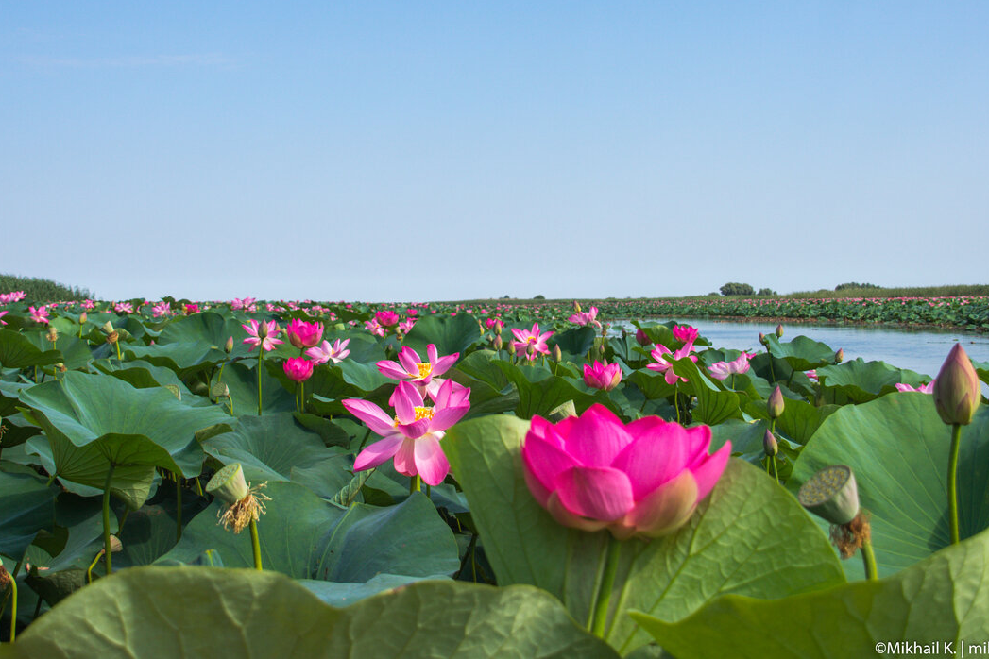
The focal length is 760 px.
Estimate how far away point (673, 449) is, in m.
0.64
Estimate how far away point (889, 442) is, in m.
1.10
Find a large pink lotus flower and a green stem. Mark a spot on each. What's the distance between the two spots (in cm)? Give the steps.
Large pink lotus flower: at (620, 472), depth ~ 61.7 cm
Green stem: at (953, 483), depth ~ 90.9 cm
Gap across the image ~ 45.8 cm
Depth gap = 90.9 - 61.7 = 29.2 cm
Distance = sqrt(gap across the image**2 + depth gap**2) = sqrt(45.8**2 + 29.2**2) = 54.3 cm
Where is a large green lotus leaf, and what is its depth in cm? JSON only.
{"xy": [330, 536], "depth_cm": 115.9}
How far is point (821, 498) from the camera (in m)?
0.70
